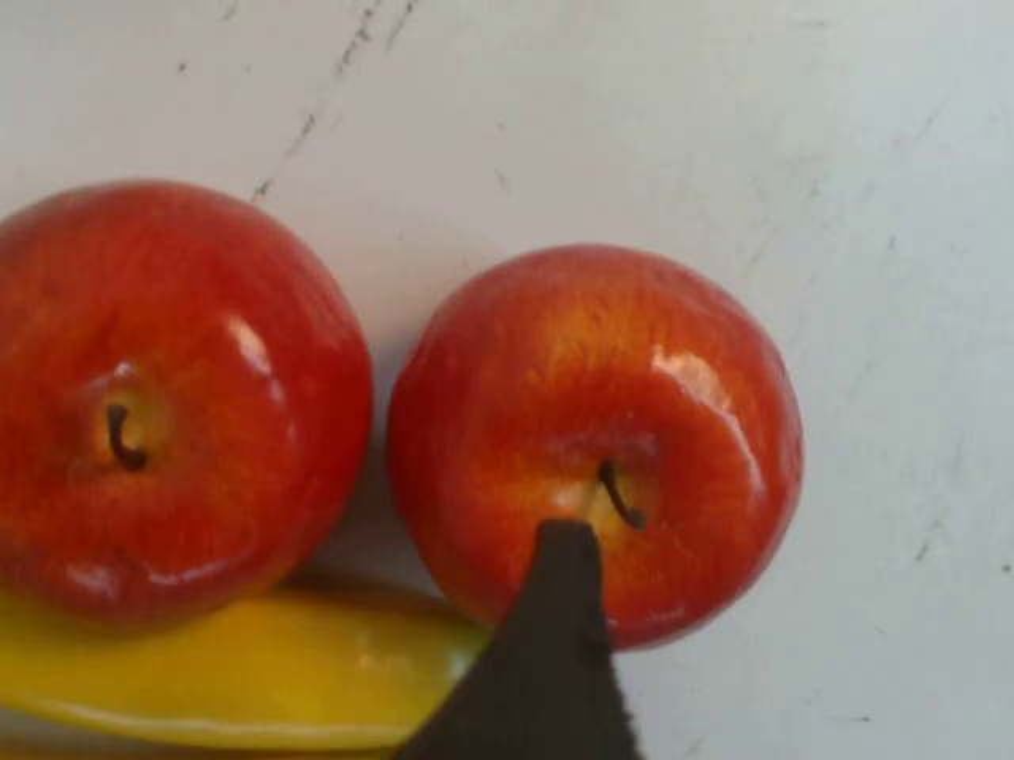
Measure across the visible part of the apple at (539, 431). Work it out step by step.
True size ≈ 7.8 cm
Edge pixels: (390, 404), (801, 480)
Apparent size = sqrt((801 - 390)^2 + (480 - 404)^2) = 418 px
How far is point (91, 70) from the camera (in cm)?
20.4
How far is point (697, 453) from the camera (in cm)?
16.4
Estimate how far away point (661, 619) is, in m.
0.172
